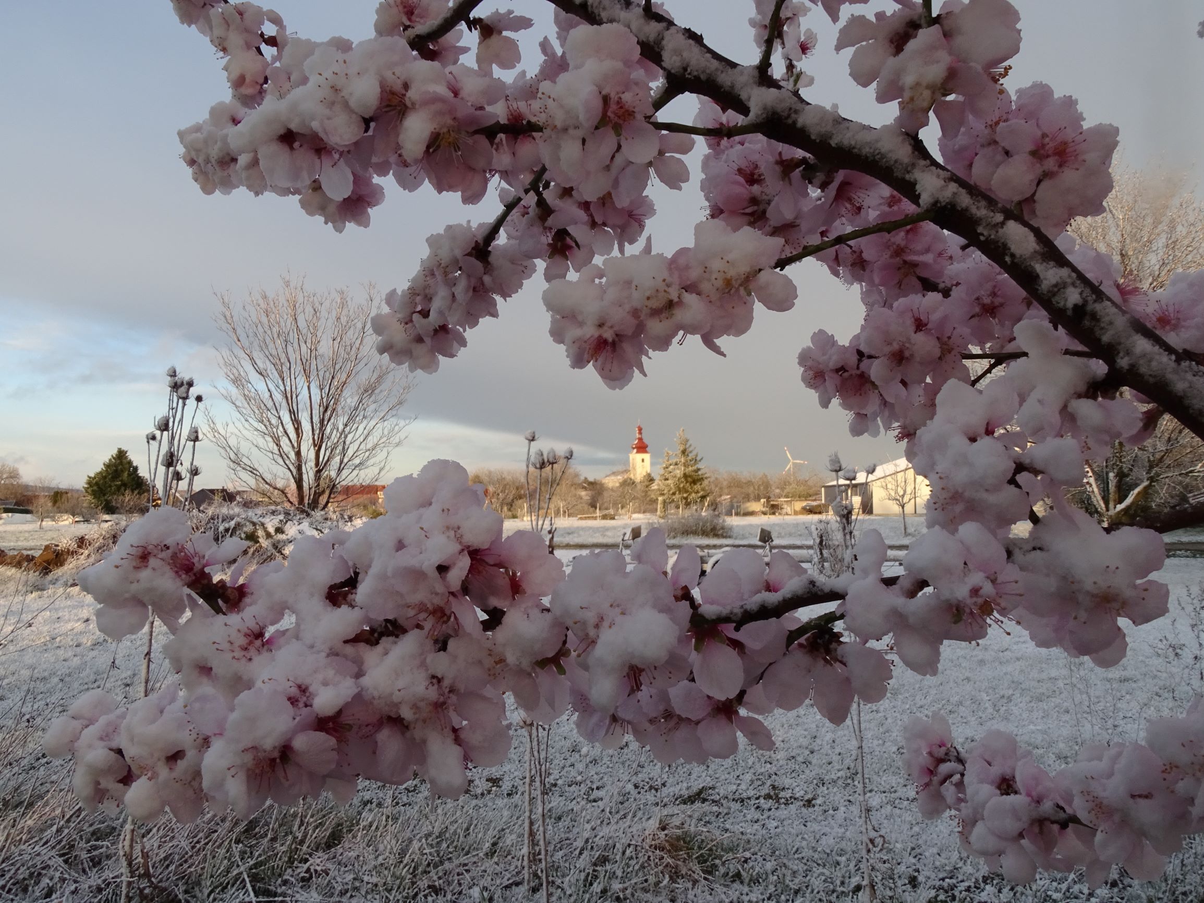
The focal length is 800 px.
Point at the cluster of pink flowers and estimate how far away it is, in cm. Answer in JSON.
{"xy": [425, 654], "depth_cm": 38.6}
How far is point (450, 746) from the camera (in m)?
0.395
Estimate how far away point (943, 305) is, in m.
0.622
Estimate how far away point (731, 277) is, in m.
0.425
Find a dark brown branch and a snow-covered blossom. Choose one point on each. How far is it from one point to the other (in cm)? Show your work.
Dark brown branch: pixel (779, 606), depth ≈ 41.7 cm
Snow-covered blossom: pixel (666, 300), depth ≈ 42.4 cm
Gap across the image ≈ 17.0 cm
Depth gap = 42.4 − 41.7 = 0.7 cm
Straight-line distance = √(gap across the image² + depth gap²) = √(17.0² + 0.7²) = 17.0 cm
